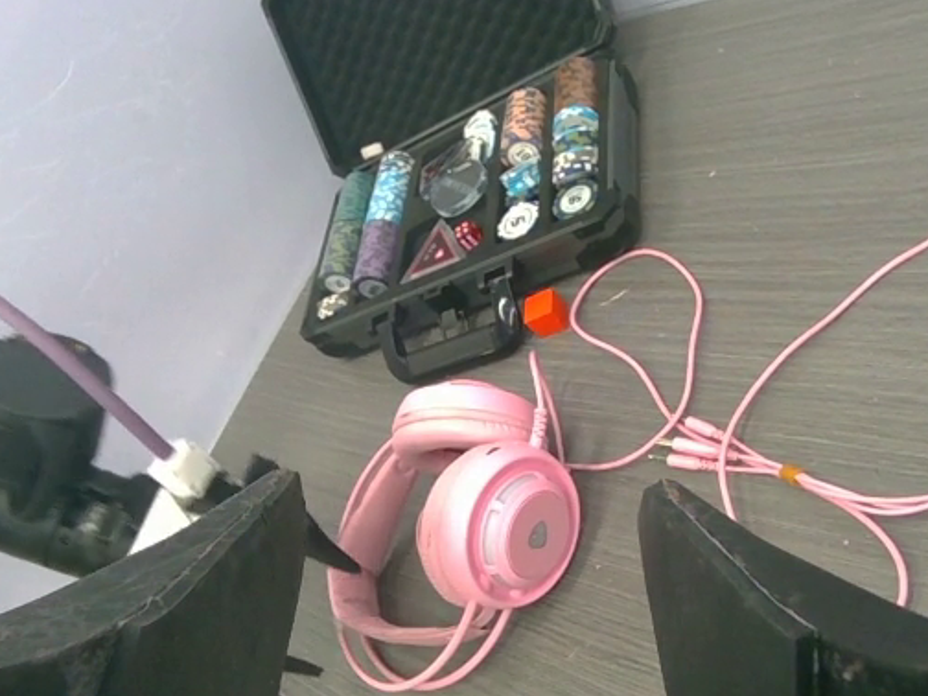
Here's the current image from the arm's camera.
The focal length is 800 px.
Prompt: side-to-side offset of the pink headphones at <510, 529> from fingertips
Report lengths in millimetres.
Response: right by 18

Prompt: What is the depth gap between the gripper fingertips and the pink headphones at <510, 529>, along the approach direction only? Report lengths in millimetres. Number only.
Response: 153

